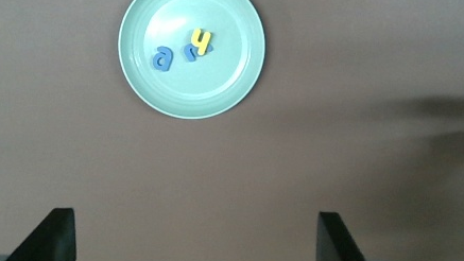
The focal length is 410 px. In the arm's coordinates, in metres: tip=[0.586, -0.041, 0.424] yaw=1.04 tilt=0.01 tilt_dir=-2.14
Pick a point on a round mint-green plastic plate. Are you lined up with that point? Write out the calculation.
Round mint-green plastic plate: at (181, 3)
Where the gripper would land: (218, 95)
Gap right in the image ≈ -0.049 m
Gap up in the image ≈ 0.129 m
Image right, in the arm's axes = (cos(yaw), sin(yaw)) = (cos(1.04), sin(1.04)) = (0.506, 0.862)
Image up, in the arm's axes = (-sin(yaw), cos(yaw)) = (-0.862, 0.506)
Move = gap right × image right + gap up × image up = -0.049 × (0.506, 0.862) + 0.129 × (-0.862, 0.506) = (-0.136, 0.023) m
New position = tip + move = (0.586, -0.041) + (-0.136, 0.023) = (0.450, -0.018) m
Distance to move = √((-0.136)² + 0.023²) = 0.138 m
Lined up (within 0.02 m)? 0.138 ≥ 0.02, so no
